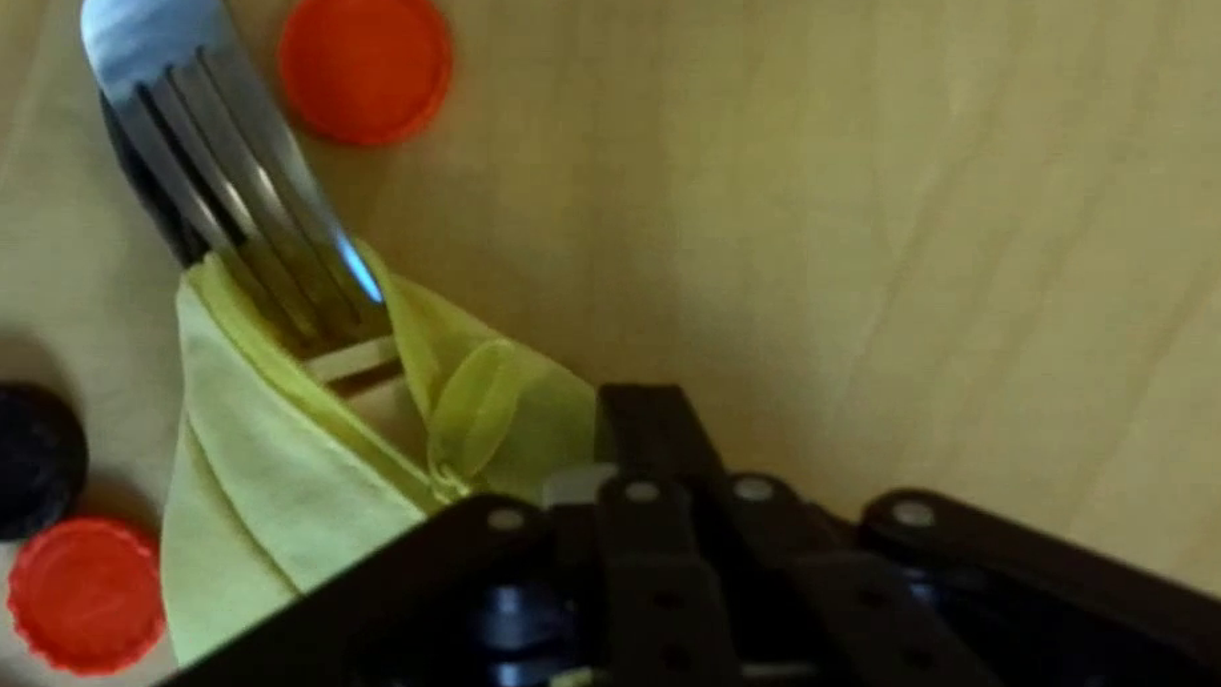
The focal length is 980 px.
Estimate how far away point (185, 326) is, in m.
0.162
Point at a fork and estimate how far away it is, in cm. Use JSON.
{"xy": [184, 88], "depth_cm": 16.1}
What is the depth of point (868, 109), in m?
0.179
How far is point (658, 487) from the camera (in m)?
0.128
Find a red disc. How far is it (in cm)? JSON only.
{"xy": [84, 574], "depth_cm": 19.2}
